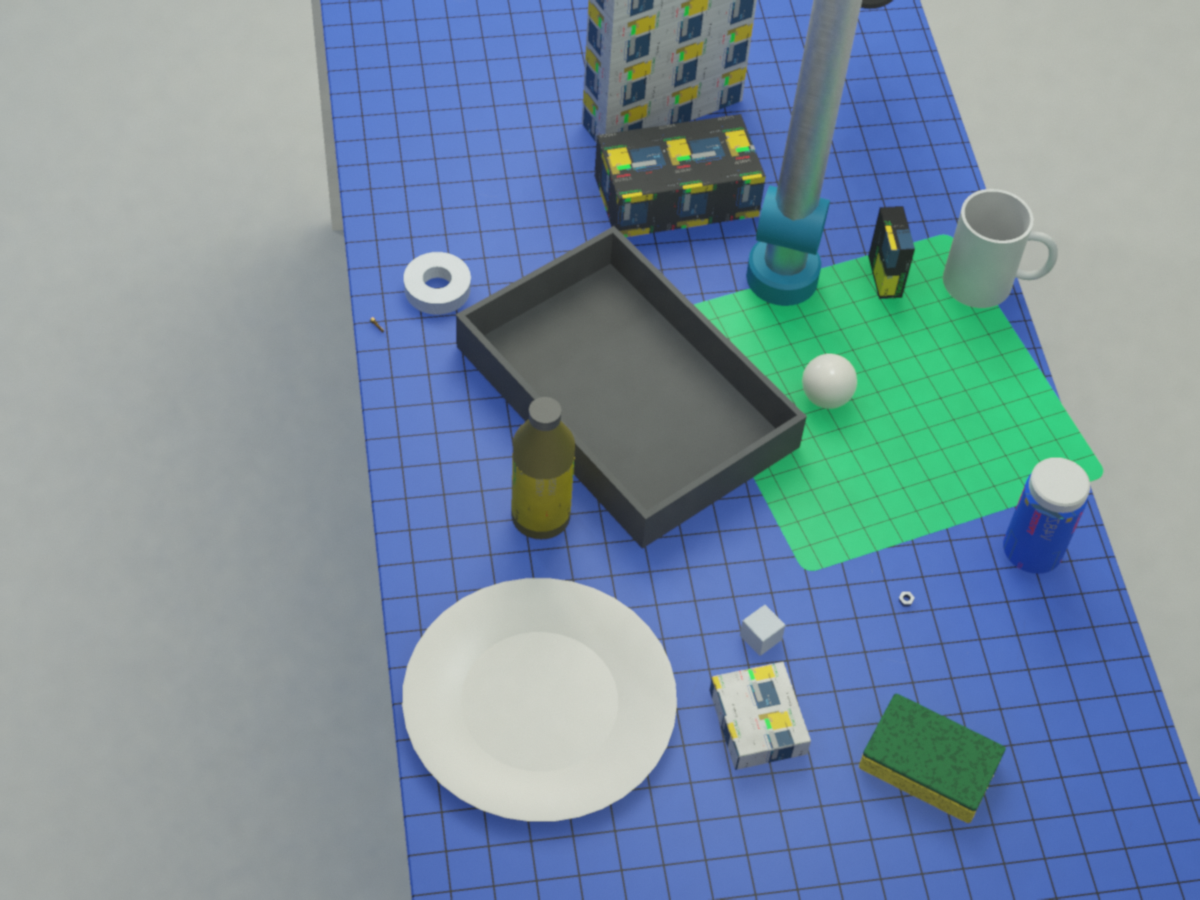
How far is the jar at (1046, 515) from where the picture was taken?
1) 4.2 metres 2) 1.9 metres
2)
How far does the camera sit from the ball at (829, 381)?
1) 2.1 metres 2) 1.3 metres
1)
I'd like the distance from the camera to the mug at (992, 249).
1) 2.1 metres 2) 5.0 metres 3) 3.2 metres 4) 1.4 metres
1)
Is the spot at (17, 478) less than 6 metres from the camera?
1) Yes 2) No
1)
